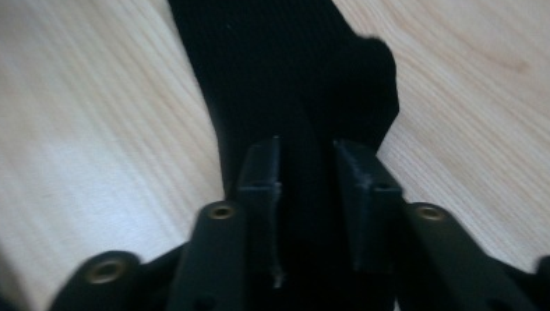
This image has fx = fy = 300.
**Question:** In this picture, how far from the camera is the spot at pixel <193, 55>? Give it in m.
**Answer:** Roughly 0.131 meters

**Question:** Give me the range from the camera to the spot at pixel <546, 168>. Give it in m.
**Answer:** Roughly 0.127 meters

**Question:** The spot at pixel <67, 20> is how far from the camera? Give it in m.
**Answer:** Roughly 0.147 meters

**Question:** How far away from the viewer does the spot at pixel <80, 248> sit? Give it in m.
**Answer:** Roughly 0.114 meters

**Question:** Is it the spot at pixel <133, 87> or the spot at pixel <27, 261> that's farther from the camera?
**Answer:** The spot at pixel <133, 87>

**Question:** Say the depth of the spot at pixel <359, 130>. Give it in m.
**Answer:** Roughly 0.109 meters

**Question:** How far does the spot at pixel <193, 55> sit from the spot at pixel <27, 261>? Give it in m.
**Answer:** Roughly 0.101 meters

